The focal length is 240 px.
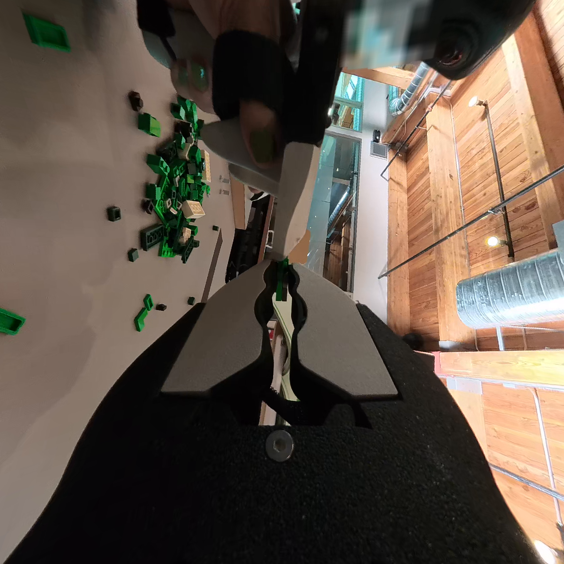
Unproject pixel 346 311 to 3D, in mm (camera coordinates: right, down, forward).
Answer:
(25, 11, 90)

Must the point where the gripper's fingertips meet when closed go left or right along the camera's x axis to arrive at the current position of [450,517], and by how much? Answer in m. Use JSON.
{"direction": "right", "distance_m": 0.029}

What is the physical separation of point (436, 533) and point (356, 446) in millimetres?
16

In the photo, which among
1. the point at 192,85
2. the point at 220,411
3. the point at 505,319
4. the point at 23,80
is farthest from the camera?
the point at 505,319

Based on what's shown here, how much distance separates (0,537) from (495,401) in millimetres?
3627

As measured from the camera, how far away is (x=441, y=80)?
4022 millimetres

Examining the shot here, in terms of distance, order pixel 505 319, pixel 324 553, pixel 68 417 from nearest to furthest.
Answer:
pixel 324 553 → pixel 68 417 → pixel 505 319

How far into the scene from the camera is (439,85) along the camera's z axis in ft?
13.653

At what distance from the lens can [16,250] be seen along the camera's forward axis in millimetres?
100

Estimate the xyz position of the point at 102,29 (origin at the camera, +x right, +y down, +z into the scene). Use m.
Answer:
(-0.093, -0.131, 0.123)

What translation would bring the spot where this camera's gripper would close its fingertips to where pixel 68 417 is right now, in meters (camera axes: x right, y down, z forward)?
(-0.135, 0.095, 0.006)

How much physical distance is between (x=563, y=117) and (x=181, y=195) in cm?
390.6

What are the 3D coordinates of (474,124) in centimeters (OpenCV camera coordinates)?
(286.7, -233.8, 352.3)

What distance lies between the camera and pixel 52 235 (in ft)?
0.380

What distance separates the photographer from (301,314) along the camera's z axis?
0.091 meters

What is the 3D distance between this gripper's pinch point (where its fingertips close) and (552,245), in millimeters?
2879

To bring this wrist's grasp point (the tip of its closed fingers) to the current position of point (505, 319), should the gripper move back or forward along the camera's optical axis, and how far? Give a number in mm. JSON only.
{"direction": "forward", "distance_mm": 1690}

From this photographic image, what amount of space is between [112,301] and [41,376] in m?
0.061

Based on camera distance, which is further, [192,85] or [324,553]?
[192,85]

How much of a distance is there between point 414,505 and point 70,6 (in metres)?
0.207

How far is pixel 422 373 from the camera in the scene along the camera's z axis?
0.225 ft

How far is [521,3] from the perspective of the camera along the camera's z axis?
10.5 cm

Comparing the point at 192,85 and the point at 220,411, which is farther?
the point at 192,85

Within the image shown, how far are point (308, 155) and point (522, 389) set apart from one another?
134.28 inches

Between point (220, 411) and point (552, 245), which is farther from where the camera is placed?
point (552, 245)

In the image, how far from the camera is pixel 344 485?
0.044m

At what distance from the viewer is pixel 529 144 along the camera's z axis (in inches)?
90.57
